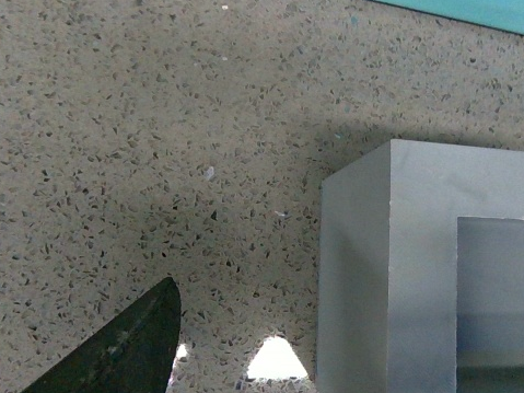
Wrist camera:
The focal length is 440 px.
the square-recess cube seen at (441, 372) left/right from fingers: 2.2 cm right
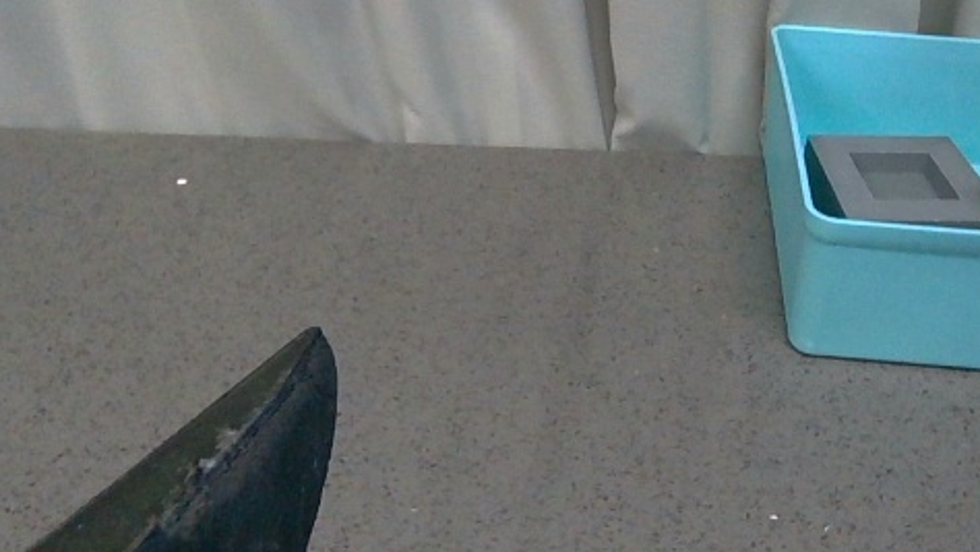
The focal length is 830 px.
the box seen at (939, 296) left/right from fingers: 17.2 cm right
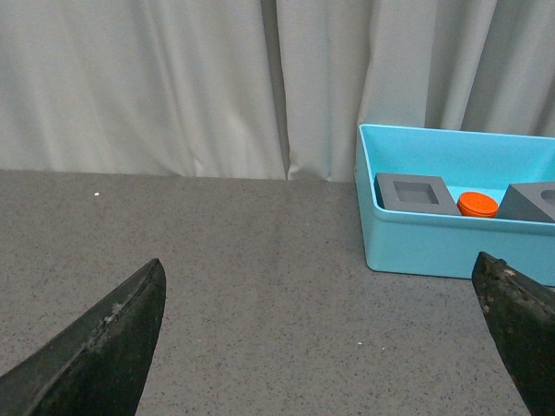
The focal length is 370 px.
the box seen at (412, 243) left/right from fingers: 14.7 cm right
